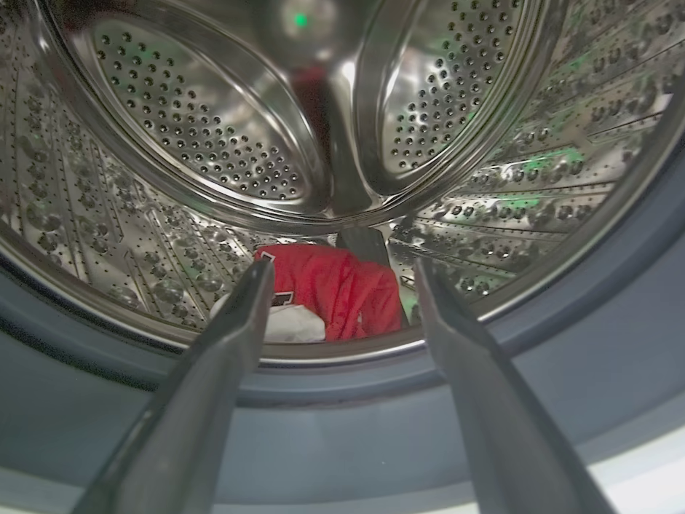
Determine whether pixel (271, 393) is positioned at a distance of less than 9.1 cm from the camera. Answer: no
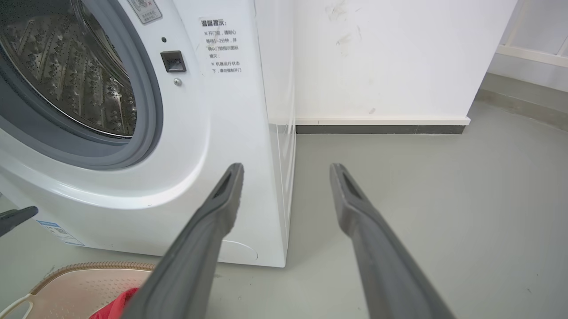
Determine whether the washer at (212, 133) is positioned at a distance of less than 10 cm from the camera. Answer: no
